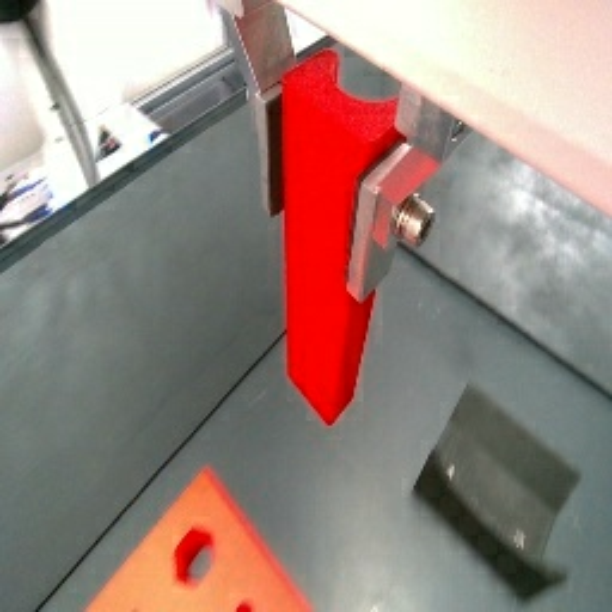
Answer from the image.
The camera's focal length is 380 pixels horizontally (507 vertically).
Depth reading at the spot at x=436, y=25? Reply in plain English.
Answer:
The spot at x=436, y=25 sits about 7.3 cm away.
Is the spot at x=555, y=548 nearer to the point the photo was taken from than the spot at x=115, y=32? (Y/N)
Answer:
Y
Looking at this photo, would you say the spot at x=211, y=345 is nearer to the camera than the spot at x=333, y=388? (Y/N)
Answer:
N
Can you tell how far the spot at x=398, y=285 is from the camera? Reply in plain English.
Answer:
Its depth is about 53.7 cm.
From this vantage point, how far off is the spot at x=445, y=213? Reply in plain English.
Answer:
Looks like 53.4 cm.
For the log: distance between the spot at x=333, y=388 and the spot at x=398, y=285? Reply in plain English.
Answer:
~35.1 cm
